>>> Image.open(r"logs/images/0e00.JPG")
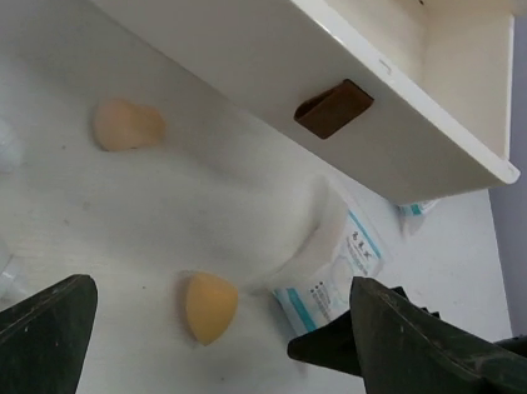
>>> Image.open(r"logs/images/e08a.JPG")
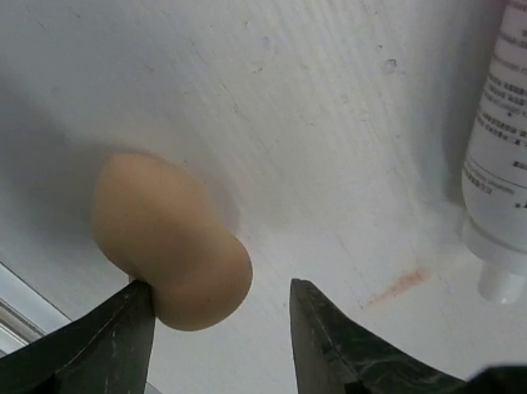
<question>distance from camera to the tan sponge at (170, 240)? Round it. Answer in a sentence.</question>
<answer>The image puts the tan sponge at (170, 240) at a depth of 5 inches.</answer>
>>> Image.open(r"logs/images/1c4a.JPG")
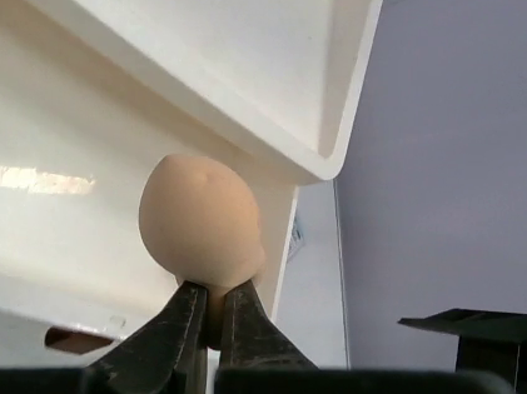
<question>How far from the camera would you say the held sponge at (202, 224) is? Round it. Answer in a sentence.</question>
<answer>Along the camera's viewing axis, the held sponge at (202, 224) is 5 inches out.</answer>
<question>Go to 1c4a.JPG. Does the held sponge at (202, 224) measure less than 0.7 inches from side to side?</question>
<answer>no</answer>
